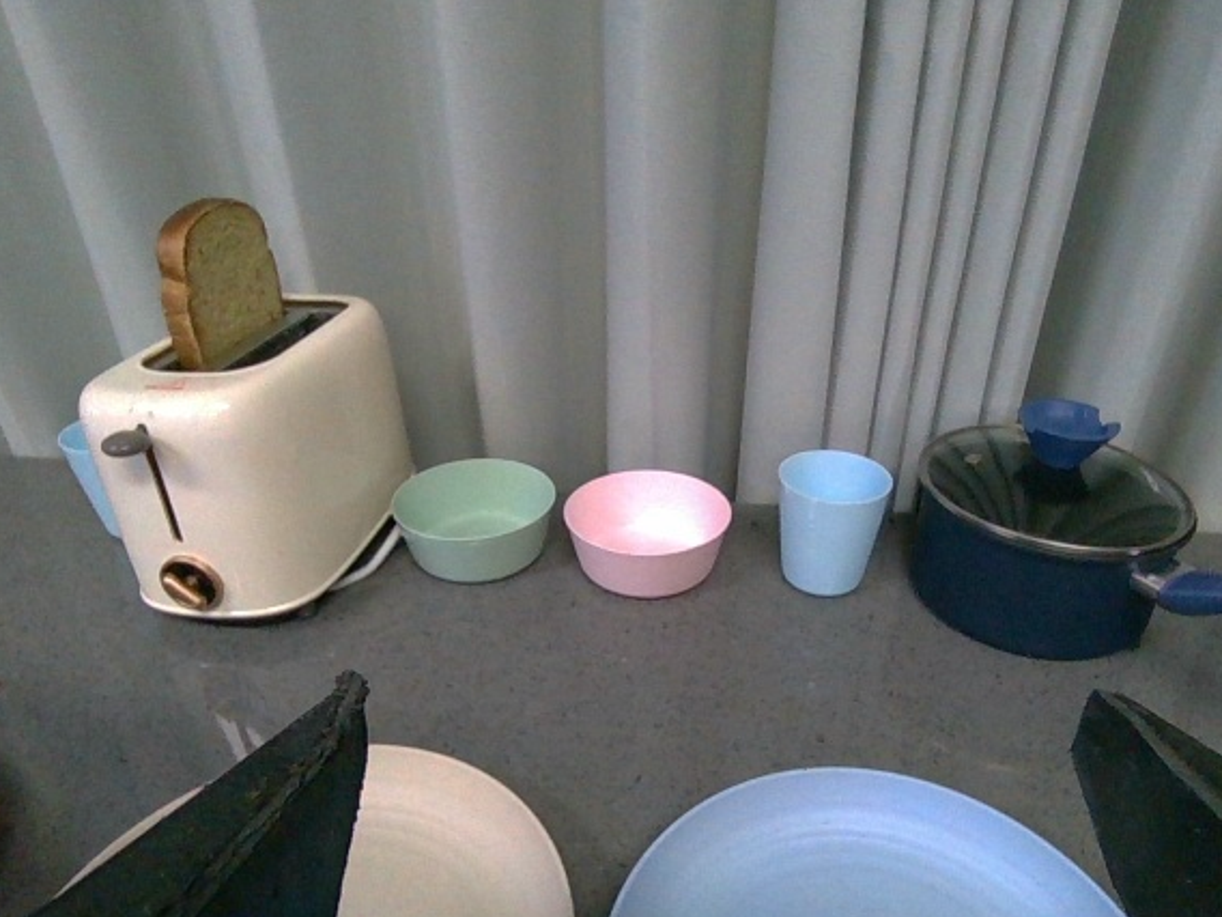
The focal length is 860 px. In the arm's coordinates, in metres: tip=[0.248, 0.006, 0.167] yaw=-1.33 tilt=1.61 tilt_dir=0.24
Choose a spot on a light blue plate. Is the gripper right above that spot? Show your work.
Light blue plate: pixel (881, 911)
Where the gripper would land: below the picture
Offset right in the picture ≈ 0.089 m
Offset up in the picture ≈ 0.177 m
Picture right, in the arm's axes = (cos(yaw), sin(yaw)) = (cos(-1.33), sin(-1.33)) = (0.238, -0.971)
Picture up, in the arm's axes = (-sin(yaw), cos(yaw)) = (0.971, 0.238)
Move = offset right * picture right + offset up * picture up = 0.089 * (0.238, -0.971) + 0.177 * (0.971, 0.238) = (0.193, -0.044) m
Goal = tip + move = (0.248, 0.006) + (0.193, -0.044) = (0.441, -0.038) m
Distance to move = sqrt(0.193^2 + (-0.044)^2) = 0.198 m
Lined up (within 0.02 m)? 0.198 >= 0.02, so no
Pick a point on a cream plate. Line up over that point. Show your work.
Cream plate: pixel (452, 903)
Where the gripper would land: below the picture
Offset right in the picture ≈ -0.100 m
Offset up in the picture ≈ 0.175 m
Picture right, in the arm's axes = (cos(yaw), sin(yaw)) = (cos(-1.33), sin(-1.33)) = (0.238, -0.971)
Picture up, in the arm's axes = (-sin(yaw), cos(yaw)) = (0.971, 0.238)
Move = offset right * picture right + offset up * picture up = -0.100 * (0.238, -0.971) + 0.175 * (0.971, 0.238) = (0.146, 0.139) m
Goal = tip + move = (0.248, 0.006) + (0.146, 0.139) = (0.394, 0.145) m
Distance to move = sqrt(0.146^2 + 0.139^2) = 0.202 m
Lined up already (within 0.02 m)? 0.202 >= 0.02, so no
